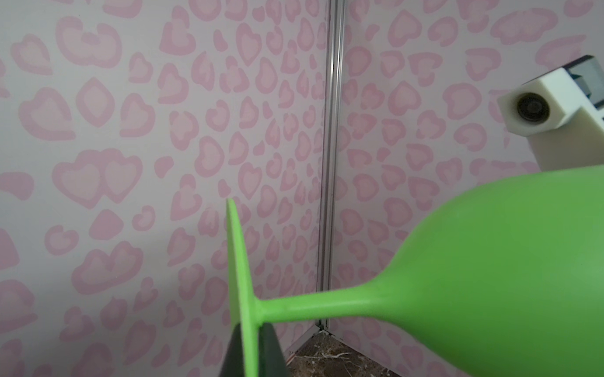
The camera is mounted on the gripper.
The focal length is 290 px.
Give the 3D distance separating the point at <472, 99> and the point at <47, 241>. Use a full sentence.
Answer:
Measured point to point, the point at <472, 99> and the point at <47, 241> are 81.1 centimeters apart.
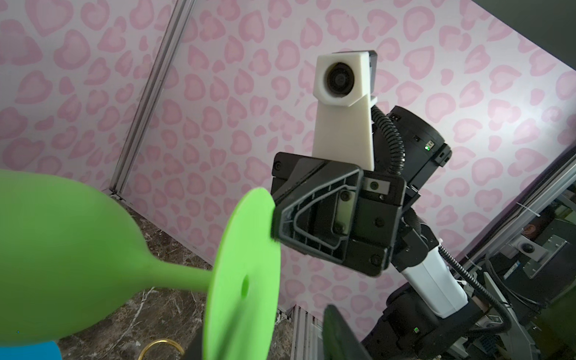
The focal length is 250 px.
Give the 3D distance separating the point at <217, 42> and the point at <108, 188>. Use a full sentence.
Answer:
Measured point to point, the point at <217, 42> and the point at <108, 188> are 56.5 centimeters apart.
